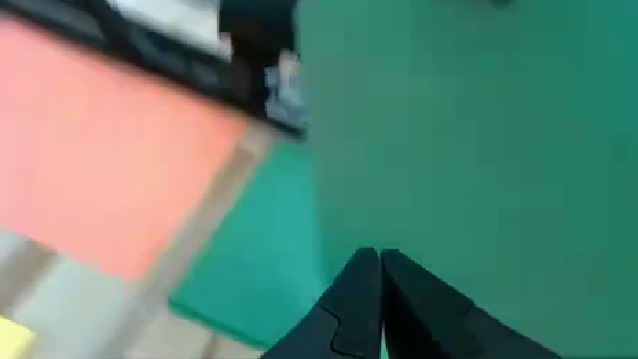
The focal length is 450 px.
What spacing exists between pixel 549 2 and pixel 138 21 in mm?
479

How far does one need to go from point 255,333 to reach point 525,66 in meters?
0.270

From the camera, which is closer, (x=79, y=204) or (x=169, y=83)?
(x=79, y=204)

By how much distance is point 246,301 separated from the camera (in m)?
0.367

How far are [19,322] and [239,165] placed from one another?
22.7cm

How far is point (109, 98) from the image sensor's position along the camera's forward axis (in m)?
0.482

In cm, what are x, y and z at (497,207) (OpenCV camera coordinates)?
(9.9, 1.5, 24.2)

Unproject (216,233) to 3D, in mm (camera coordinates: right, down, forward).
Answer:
(-91, 48, 404)

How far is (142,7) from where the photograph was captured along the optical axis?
57.4cm

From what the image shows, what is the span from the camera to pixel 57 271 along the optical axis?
34.6 centimetres

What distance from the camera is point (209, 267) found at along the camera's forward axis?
1.245ft

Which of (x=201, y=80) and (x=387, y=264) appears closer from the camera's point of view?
(x=387, y=264)

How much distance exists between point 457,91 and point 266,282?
0.776 feet

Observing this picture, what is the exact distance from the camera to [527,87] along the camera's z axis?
0.690 ft

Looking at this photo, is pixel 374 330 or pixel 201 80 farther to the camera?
pixel 201 80

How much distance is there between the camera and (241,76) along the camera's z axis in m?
0.498

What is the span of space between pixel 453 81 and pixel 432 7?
0.037 m

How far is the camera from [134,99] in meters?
0.490

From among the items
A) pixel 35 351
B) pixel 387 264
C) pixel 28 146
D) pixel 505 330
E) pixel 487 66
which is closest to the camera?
pixel 505 330

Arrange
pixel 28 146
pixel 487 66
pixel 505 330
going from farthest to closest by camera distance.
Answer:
pixel 28 146
pixel 487 66
pixel 505 330

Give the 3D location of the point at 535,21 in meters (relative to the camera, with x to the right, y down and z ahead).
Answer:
(0.097, -0.070, 0.195)

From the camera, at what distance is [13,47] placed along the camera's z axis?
494 mm

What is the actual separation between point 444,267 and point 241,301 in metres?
0.176
